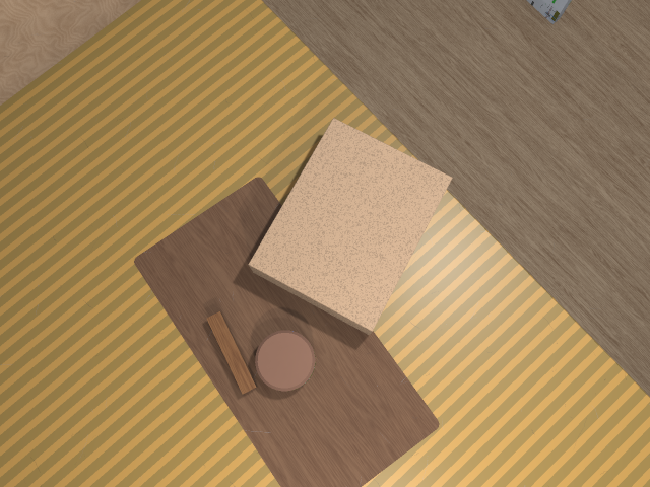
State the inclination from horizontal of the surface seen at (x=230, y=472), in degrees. 0°
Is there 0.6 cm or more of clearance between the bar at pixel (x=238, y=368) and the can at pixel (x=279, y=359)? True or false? True
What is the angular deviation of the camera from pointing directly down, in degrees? 13°
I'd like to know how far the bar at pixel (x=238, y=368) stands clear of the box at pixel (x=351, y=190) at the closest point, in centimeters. 7.6 cm
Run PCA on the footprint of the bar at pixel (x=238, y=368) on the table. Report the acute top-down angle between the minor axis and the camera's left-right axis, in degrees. 27°
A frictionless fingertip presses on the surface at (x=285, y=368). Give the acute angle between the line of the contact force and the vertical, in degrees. 0°
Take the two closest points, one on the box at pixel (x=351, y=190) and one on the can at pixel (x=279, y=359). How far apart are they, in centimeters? 4.8 cm
